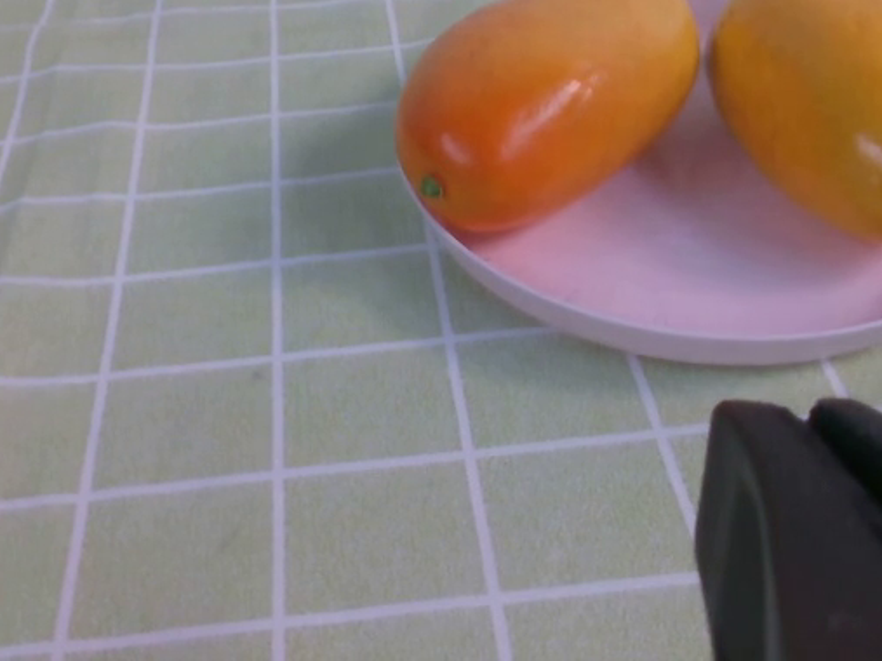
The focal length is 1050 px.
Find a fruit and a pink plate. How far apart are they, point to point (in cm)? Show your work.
Fruit: at (538, 96), depth ≈ 28.5 cm
Pink plate: at (684, 261), depth ≈ 30.7 cm
Difference in the image plane ≈ 6.4 cm
Depth difference = 30.7 - 28.5 = 2.2 cm
Straight-line distance = √(difference in the image plane² + depth difference²) = √(6.4² + 2.2²) = 6.8 cm
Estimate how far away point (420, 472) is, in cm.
26.2
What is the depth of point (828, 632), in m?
0.067
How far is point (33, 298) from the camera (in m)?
0.320
